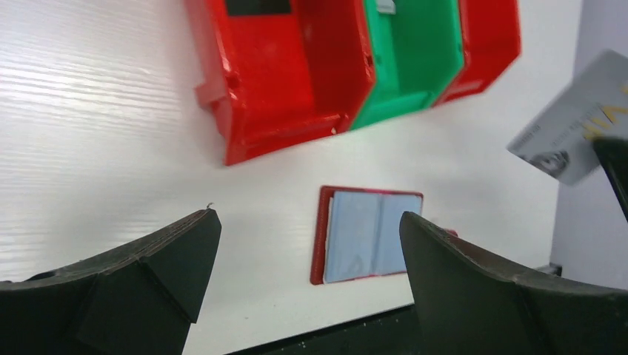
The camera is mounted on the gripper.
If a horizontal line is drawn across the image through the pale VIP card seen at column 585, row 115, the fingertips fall below it.
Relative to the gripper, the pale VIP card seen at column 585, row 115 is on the right.
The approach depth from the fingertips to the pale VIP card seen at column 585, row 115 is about 86 millimetres.
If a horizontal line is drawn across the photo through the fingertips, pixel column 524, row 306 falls below it.
